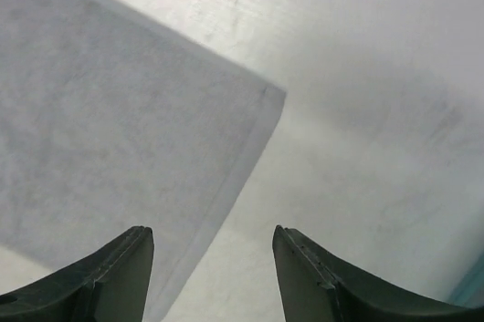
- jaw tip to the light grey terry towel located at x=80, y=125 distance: 0.194 m
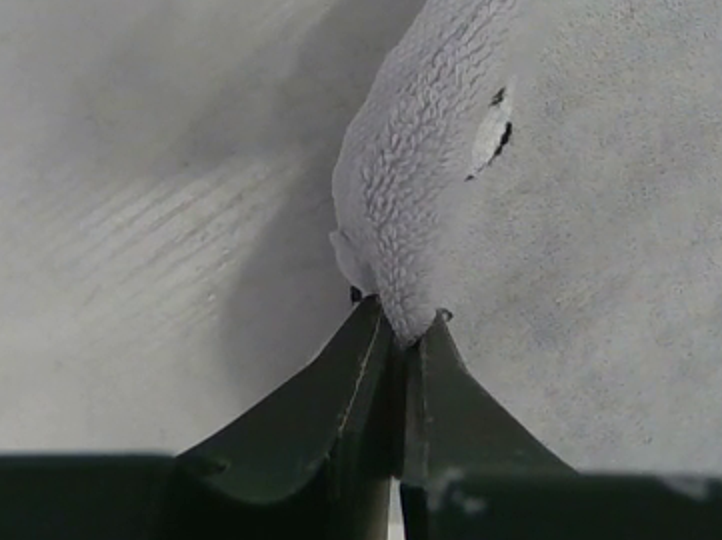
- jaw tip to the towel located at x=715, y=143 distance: 0.119 m
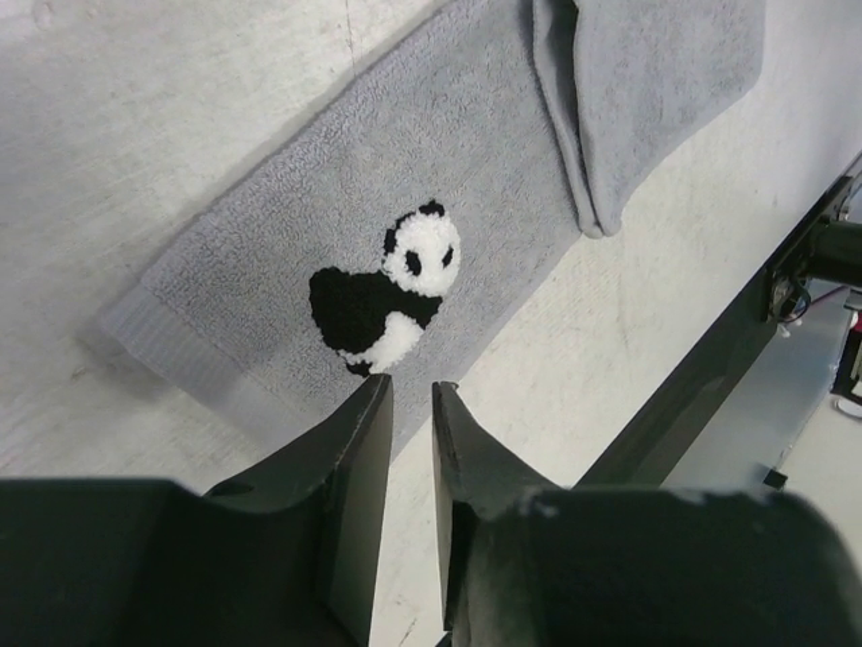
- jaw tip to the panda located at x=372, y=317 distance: 0.053 m
